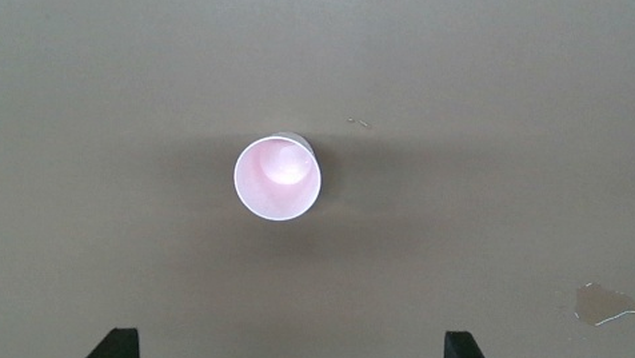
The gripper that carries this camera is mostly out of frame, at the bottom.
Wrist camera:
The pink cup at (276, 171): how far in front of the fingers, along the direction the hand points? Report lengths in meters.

I'd say 0.373 meters.

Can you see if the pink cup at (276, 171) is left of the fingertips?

yes

